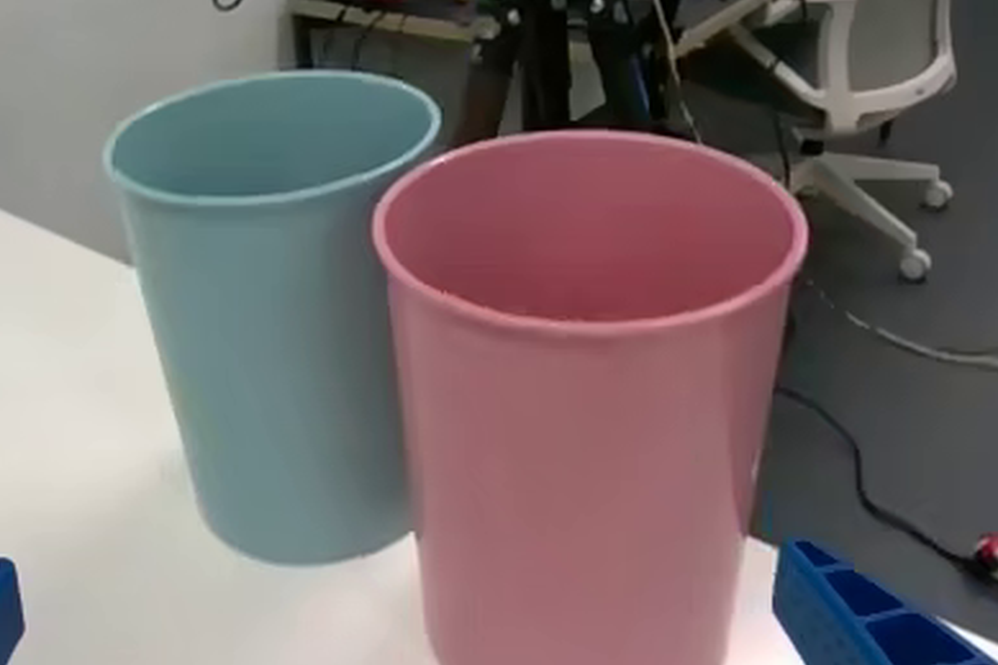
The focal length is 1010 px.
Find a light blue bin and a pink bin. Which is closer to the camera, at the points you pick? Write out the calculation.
Light blue bin: pixel (262, 288), depth ≈ 44.9 cm
Pink bin: pixel (588, 378), depth ≈ 33.4 cm
Comparison: 33.4 < 44.9
Closer: pink bin
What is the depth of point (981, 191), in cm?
264.7
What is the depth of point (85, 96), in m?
1.702
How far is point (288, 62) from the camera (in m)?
2.053
